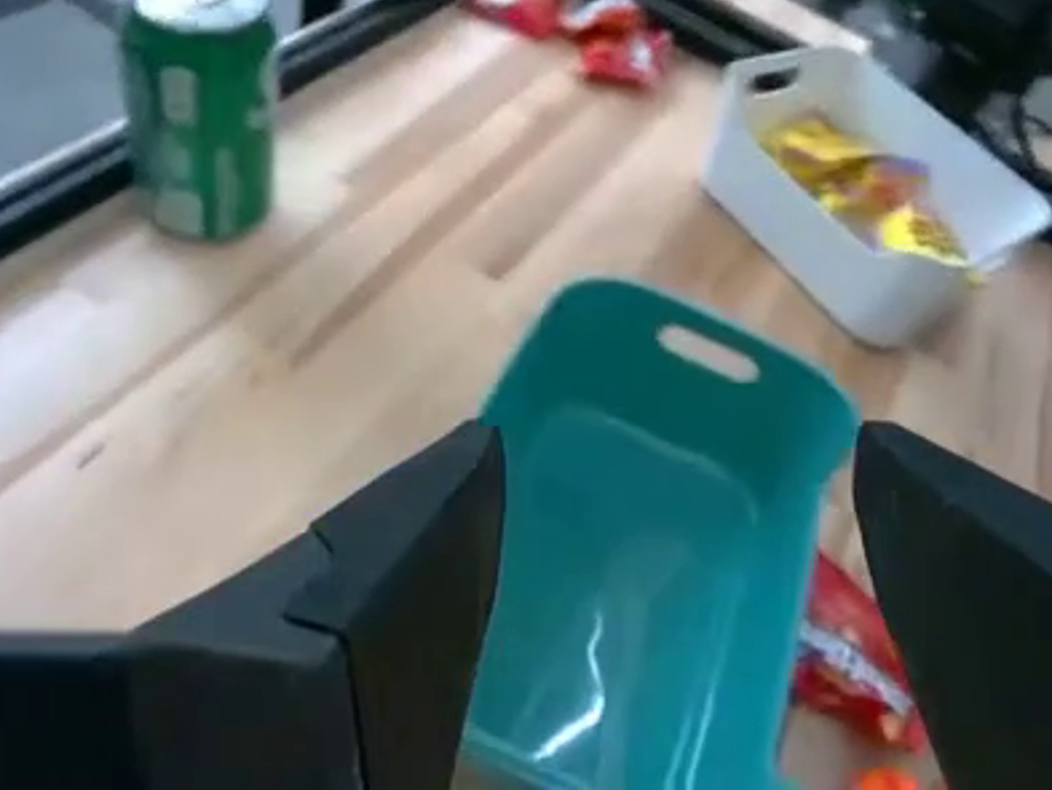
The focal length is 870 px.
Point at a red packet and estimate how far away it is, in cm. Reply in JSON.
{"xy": [852, 681], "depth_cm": 35.9}
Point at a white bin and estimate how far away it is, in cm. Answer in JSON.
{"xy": [887, 293], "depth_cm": 49.6}
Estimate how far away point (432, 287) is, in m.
0.461
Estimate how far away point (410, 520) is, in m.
0.075
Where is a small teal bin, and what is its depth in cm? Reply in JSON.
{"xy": [673, 459], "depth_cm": 42.5}
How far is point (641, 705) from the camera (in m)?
0.341
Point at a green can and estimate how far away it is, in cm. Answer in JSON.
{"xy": [196, 38], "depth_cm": 35.7}
